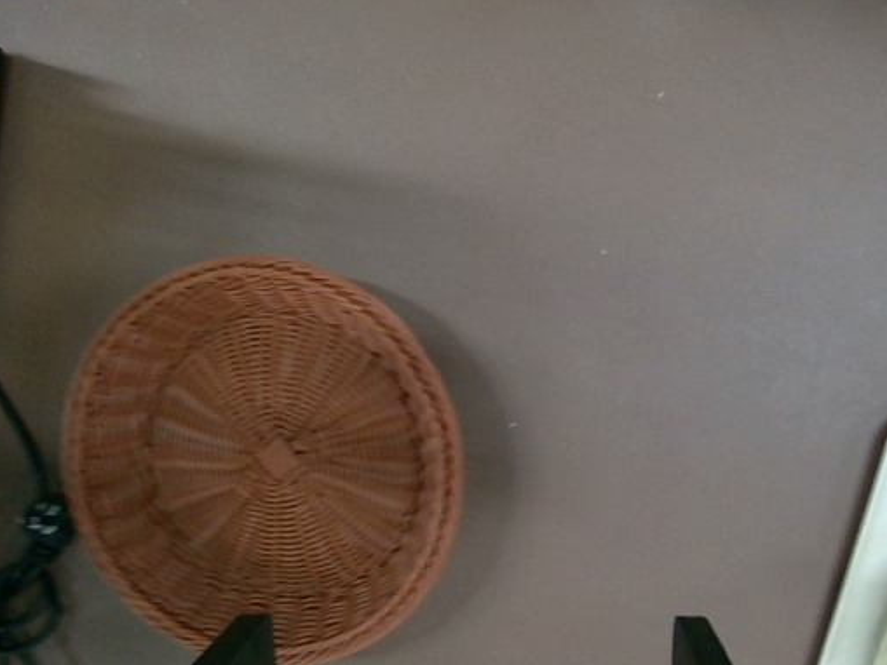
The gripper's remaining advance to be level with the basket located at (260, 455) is 344 millimetres.
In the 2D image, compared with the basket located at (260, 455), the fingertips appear lower.
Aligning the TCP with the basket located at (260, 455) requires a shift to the left.
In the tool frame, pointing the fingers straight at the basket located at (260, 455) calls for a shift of 188 millimetres left and 39 millimetres down.
